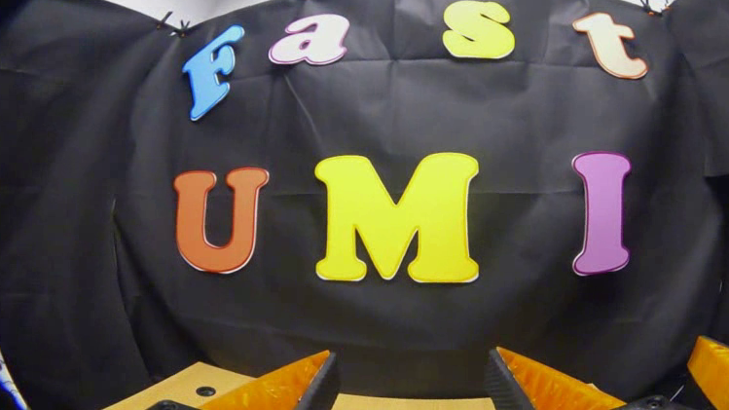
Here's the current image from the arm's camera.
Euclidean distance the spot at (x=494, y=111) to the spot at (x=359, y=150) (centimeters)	30.0
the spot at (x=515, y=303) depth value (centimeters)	53.7
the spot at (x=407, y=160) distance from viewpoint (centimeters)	61.5
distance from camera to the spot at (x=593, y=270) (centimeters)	49.9
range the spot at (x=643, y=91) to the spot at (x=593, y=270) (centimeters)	55.3
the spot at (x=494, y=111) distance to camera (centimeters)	58.6
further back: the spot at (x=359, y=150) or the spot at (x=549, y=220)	spot at (x=359, y=150)
